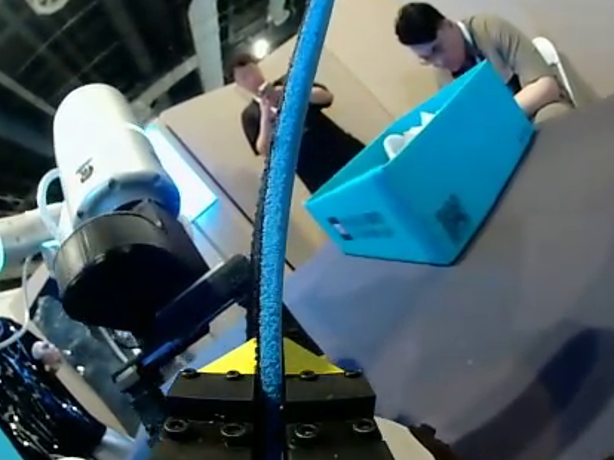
Looking from the camera, how much further away is the spot at x=60, y=58 than the spot at x=384, y=63?
Roughly 69 cm
Find the distance between the spot at x=503, y=405 and the camera.
Roughly 15 cm
Which has the lower depth value, the spot at x=146, y=34 or the spot at x=203, y=276?
The spot at x=203, y=276
Tell me the distance between the spot at x=203, y=276 and the spot at x=60, y=58.
Roughly 480 cm
How far does the camera sit from the spot at x=328, y=73?
Roughly 226 cm
Can you tell how far the spot at x=506, y=217 is from the camera?
Roughly 32 cm
What distance is there between the spot at x=384, y=63 and the spot at x=506, y=217?
Roughly 220 cm
